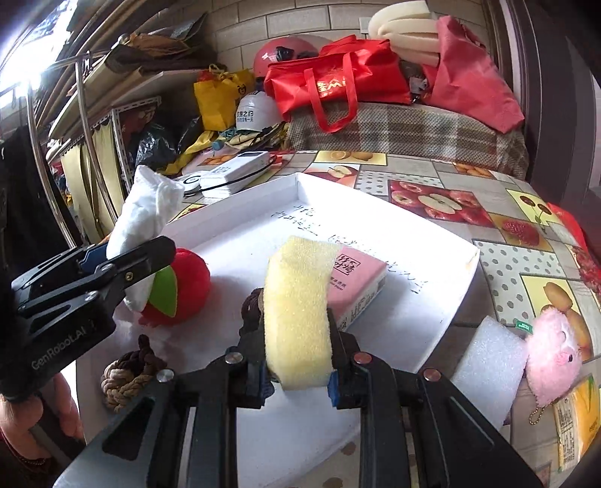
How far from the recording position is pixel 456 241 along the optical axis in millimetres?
157

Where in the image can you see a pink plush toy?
(552, 357)

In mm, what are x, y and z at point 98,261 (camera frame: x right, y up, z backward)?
(-139, -5, -117)

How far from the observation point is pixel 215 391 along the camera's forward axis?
5.9cm

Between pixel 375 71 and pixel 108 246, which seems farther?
pixel 375 71

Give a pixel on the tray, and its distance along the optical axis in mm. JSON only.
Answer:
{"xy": [443, 300], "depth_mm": 162}

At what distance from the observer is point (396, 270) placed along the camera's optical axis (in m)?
0.196

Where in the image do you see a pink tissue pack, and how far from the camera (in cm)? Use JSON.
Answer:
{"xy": [361, 282], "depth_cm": 15.3}

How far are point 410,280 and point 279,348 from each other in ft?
0.488

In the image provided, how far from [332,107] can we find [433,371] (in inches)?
25.21

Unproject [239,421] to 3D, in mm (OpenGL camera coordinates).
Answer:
(-35, -99, -109)

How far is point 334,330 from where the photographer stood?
0.097m

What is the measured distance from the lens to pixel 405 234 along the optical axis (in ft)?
0.650

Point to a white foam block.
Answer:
[488,368]

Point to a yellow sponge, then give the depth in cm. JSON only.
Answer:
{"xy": [297, 312], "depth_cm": 8.7}

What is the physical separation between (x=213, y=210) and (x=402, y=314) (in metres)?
0.225

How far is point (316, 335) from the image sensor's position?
0.267 ft

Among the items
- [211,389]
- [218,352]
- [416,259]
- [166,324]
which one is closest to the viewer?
[211,389]

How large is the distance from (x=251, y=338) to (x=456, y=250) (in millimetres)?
167

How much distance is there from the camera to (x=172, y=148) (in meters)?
0.772

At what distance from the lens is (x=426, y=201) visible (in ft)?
0.971

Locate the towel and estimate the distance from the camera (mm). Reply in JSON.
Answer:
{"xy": [143, 214], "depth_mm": 112}

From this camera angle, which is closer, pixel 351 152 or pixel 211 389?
pixel 211 389
